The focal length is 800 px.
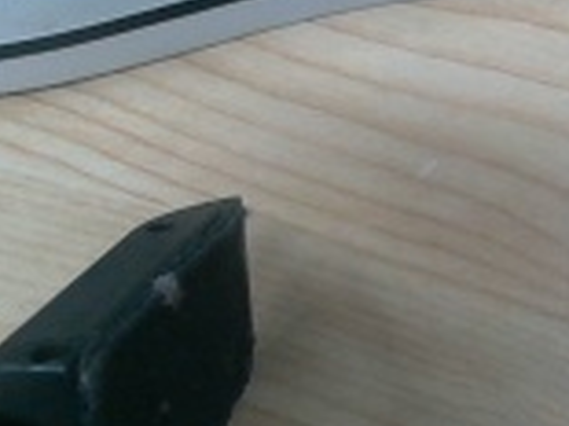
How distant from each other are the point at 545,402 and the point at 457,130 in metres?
0.042

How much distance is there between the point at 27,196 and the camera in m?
0.126

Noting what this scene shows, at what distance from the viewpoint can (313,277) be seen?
0.110 m

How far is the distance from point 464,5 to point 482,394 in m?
0.064

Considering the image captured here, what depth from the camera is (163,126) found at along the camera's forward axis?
0.416 feet

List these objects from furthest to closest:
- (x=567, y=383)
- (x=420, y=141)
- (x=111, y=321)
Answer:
(x=420, y=141)
(x=567, y=383)
(x=111, y=321)

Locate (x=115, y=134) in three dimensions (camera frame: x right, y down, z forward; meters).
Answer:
(-0.024, -0.012, 0.128)

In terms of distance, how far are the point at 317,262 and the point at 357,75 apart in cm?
3.2

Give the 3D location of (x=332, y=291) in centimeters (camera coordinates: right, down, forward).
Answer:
(0.7, 1.0, 10.8)

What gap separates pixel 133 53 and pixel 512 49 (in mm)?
58

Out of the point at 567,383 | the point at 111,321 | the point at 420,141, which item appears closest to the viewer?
the point at 111,321

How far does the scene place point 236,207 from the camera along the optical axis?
0.092m

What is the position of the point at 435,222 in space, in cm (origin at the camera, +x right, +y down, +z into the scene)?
(2.1, 0.1, 10.9)

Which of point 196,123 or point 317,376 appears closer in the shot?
point 317,376

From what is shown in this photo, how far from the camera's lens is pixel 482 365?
9.9 cm

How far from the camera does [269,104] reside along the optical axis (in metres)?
0.125

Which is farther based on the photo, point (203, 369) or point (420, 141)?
point (420, 141)

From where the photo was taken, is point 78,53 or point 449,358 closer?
point 449,358

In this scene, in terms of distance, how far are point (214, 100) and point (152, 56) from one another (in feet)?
0.041

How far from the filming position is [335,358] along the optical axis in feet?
0.340

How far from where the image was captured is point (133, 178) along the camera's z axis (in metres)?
0.123

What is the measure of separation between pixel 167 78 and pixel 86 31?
0.014 m

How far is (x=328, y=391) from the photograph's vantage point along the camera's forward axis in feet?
0.334
